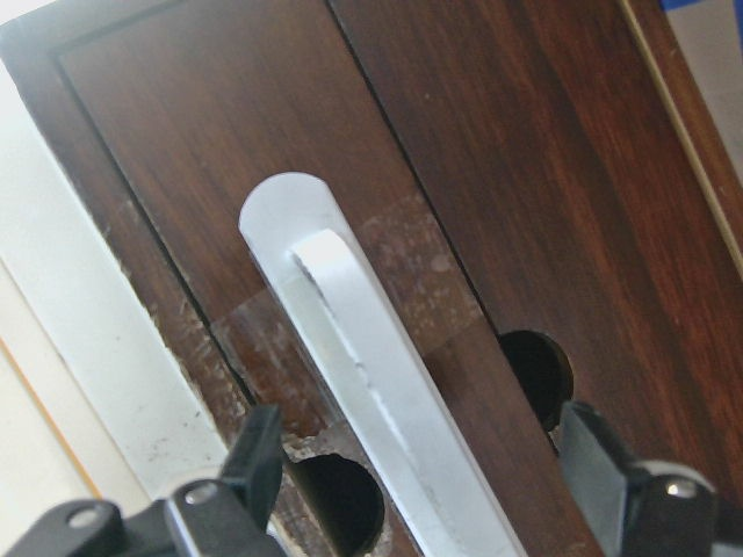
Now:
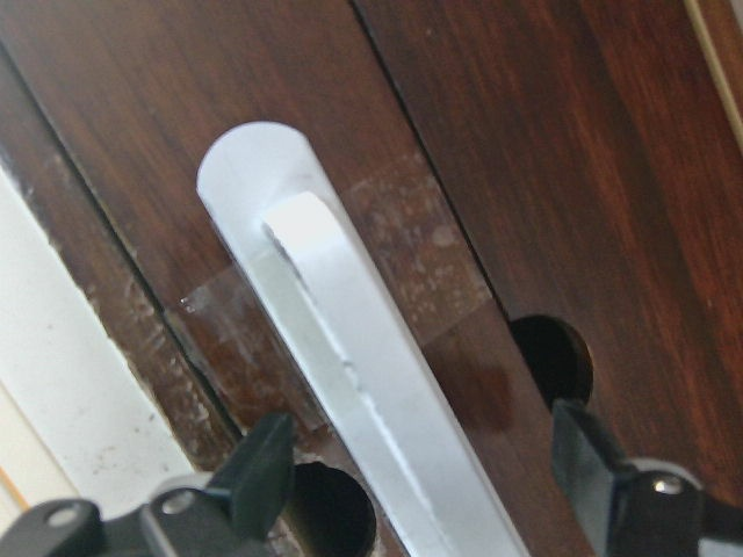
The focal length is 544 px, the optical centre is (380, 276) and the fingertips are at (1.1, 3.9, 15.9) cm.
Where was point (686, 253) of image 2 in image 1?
[655, 277]
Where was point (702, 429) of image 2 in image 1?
[675, 432]
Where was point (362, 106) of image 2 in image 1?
[372, 157]
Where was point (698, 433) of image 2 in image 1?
[671, 435]
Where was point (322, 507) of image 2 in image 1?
[338, 493]
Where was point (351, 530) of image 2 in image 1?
[363, 514]
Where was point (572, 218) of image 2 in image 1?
[552, 247]
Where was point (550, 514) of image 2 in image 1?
[537, 504]
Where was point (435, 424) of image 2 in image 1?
[431, 415]
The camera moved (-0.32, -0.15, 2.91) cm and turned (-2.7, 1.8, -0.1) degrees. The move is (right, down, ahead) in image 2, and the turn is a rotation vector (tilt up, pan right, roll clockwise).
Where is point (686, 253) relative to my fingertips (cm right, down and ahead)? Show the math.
In image 1: (655, 277)
Lens distortion: small
With the camera's turn undone = (655, 277) rotated by (2.7, -1.8, 0.1) degrees = (634, 252)
Parallax in x = 634 − 686 = -52 px
Pixels from centre = 634 − 380 = 254 px
Depth = (focal length × move right − pixels from centre × move ahead) ÷ parallax = (544 × (-0.32) − 254 × 2.91) ÷ (-52) = (-174.08 − 739.14) ÷ (-52) = -913.22 ÷ (-52) = 17.6 cm
Right of the camera = (x − centre x) × depth ÷ focal length = (686 − 380) × 17.6 ÷ 544 = 9.9 cm
Down from the camera = (y − centre y) × depth ÷ focal length = (253 − 276) × 17.6 ÷ 544 = -0.7 cm
From the fingertips = (right, down, depth) − fingertips = (9.9, -0.7, 17.6) − (1.1, 3.9, 15.9) = (8.8, -4.6, 1.7) cm
Would closing now pinch that exact spot? no
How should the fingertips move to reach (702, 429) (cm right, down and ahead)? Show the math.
In image 1: (675, 432)
Lens distortion: small
With the camera's turn undone = (675, 432) rotated by (2.7, -1.8, 0.1) degrees = (650, 403)
Parallax in x = 650 − 702 = -52 px
Pixels from centre = 650 − 380 = 270 px
Depth = (focal length × move right − pixels from centre × move ahead) ÷ parallax = (544 × (-0.32) − 270 × 2.91) ÷ (-52) = (-174.08 − 785.7) ÷ (-52) = -959.78 ÷ (-52) = 18.5 cm
Right of the camera = (x − centre x) × depth ÷ focal length = (702 − 380) × 18.5 ÷ 544 = 11.0 cm
Down from the camera = (y − centre y) × depth ÷ focal length = (429 − 276) × 18.5 ÷ 544 = 5.2 cm
From the fingertips = (right, down, depth) − fingertips = (11.0, 5.2, 18.5) − (1.1, 3.9, 15.9) = (9.9, 1.3, 2.6) cm
Would closing now pinch that exact spot? no
